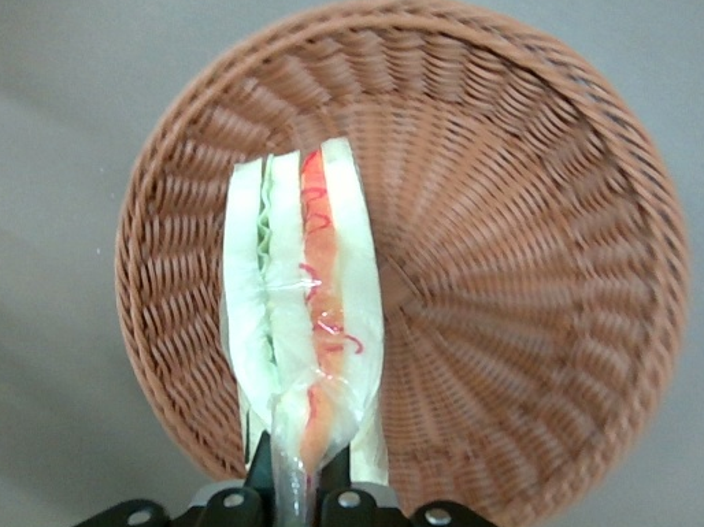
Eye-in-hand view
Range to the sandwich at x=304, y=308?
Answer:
0.159 metres
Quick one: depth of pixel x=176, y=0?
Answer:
0.313 metres
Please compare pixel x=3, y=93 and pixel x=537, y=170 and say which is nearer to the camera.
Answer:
Pixel x=537, y=170
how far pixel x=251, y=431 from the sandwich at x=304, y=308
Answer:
0.039 metres
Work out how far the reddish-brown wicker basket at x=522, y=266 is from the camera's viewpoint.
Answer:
0.298 metres
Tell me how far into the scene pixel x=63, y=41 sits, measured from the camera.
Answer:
0.326 metres
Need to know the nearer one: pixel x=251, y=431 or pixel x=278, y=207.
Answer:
Pixel x=251, y=431
